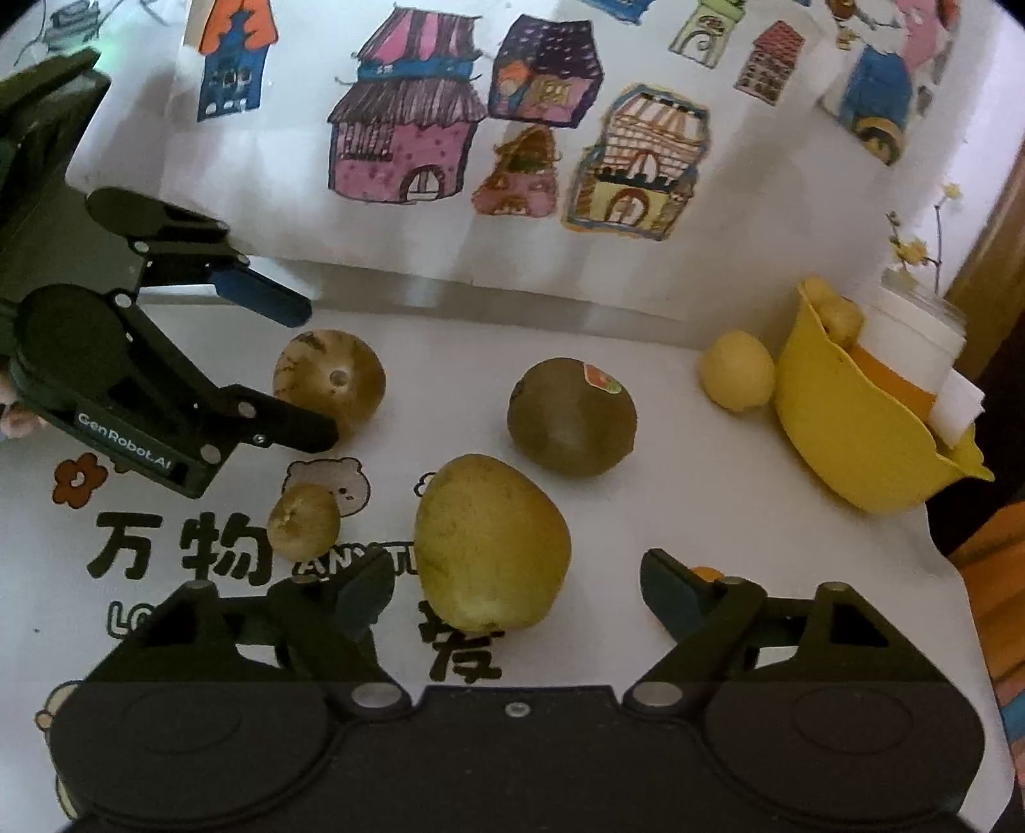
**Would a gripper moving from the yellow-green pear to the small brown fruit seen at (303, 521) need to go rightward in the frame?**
no

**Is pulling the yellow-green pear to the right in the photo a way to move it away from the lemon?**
no

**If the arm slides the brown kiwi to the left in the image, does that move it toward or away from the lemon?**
away from

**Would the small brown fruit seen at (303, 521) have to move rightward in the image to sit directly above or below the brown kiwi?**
yes

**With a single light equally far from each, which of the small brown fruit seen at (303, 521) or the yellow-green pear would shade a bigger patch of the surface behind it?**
the yellow-green pear

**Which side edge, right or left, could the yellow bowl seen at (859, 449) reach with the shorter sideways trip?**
right

